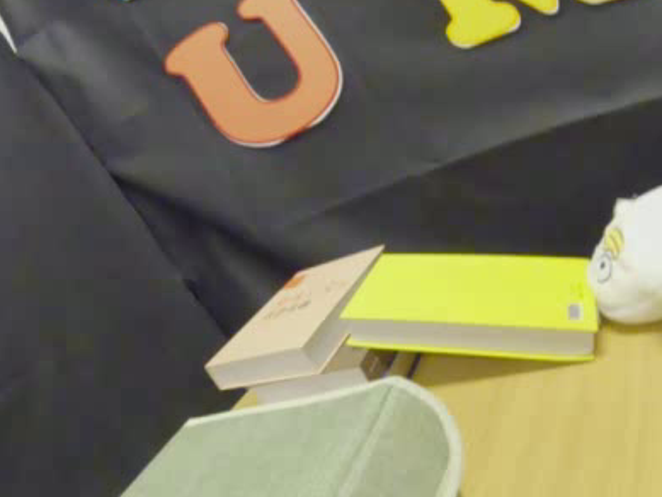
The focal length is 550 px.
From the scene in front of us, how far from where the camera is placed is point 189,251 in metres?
1.178

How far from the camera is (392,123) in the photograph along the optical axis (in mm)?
818

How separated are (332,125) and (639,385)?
0.643 meters

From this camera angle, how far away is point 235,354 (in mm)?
610

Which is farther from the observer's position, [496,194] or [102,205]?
[102,205]

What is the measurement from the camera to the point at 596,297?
1.683 feet

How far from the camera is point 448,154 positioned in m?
0.788

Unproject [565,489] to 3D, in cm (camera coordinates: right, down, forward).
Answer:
(17.4, 18.2, 32.9)

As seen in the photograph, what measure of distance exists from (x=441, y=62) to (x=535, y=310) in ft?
1.444

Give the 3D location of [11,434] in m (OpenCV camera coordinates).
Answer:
(-0.620, 0.381, 0.869)

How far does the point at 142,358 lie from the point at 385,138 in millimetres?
704

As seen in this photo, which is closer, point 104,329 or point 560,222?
point 560,222

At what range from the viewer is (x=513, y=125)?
2.350ft

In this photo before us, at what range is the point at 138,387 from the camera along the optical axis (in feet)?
3.458

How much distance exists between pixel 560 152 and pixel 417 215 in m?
0.259

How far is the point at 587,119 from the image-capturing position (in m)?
0.653

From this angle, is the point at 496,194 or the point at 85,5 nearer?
the point at 496,194
